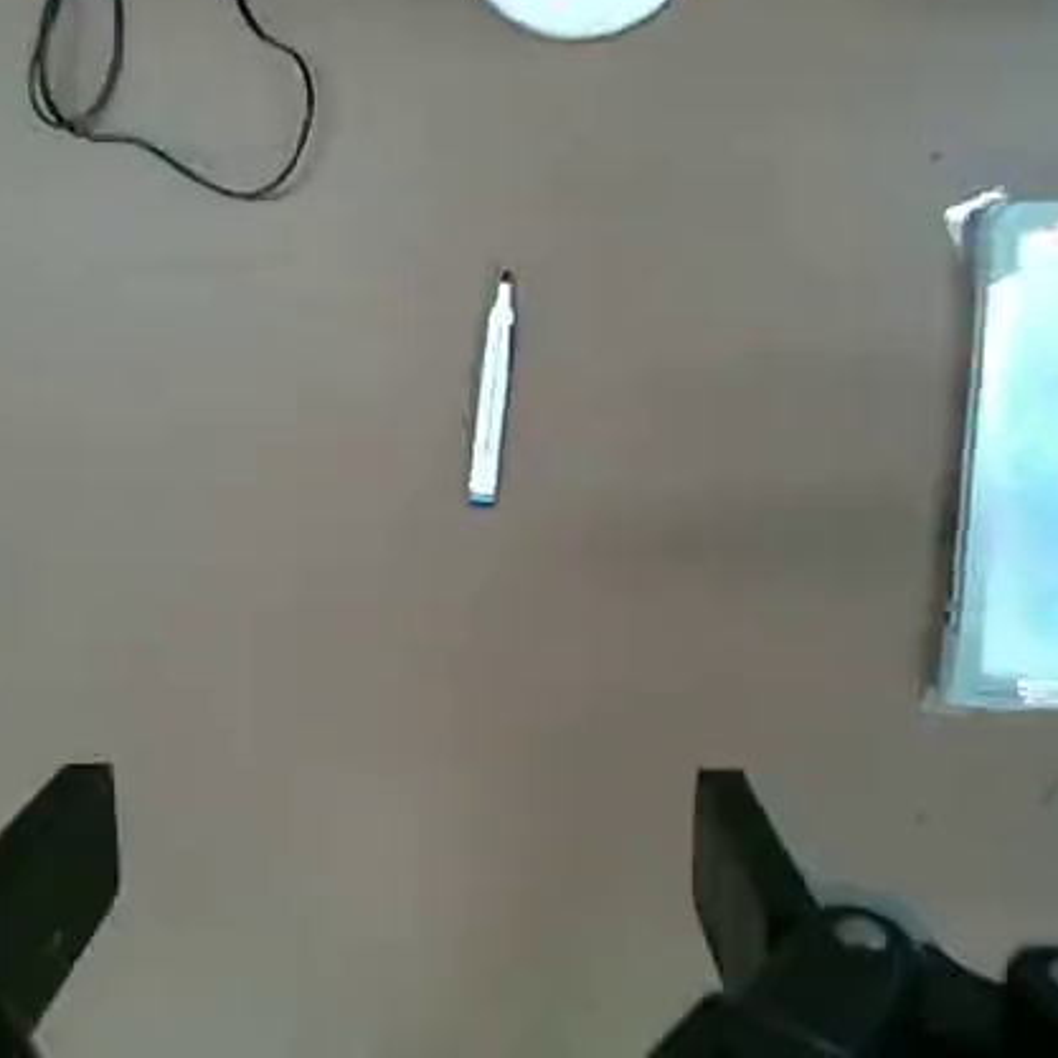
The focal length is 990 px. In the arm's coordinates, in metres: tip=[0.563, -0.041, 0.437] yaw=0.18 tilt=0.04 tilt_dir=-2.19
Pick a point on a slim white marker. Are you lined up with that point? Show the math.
Slim white marker: at (501, 320)
Going straight down, the gripper lands at: (481, 438)
Error right in the image ≈ 0.013 m
Error up in the image ≈ 0.069 m
Image right, in the arm's axes = (cos(yaw), sin(yaw)) = (cos(0.18), sin(0.18)) = (0.984, 0.179)
Image up, in the arm's axes = (-sin(yaw), cos(yaw)) = (-0.179, 0.984)
Move = error right × image right + error up × image up = 0.013 × (0.984, 0.179) + 0.069 × (-0.179, 0.984) = (0.000, 0.070) m
Goal = tip + move = (0.563, -0.041) + (0.000, 0.070) = (0.563, 0.029) m
Distance to move = √(0.000² + 0.070²) = 0.070 m
Lined up (within 0.02 m)? 0.070 ≥ 0.02, so no
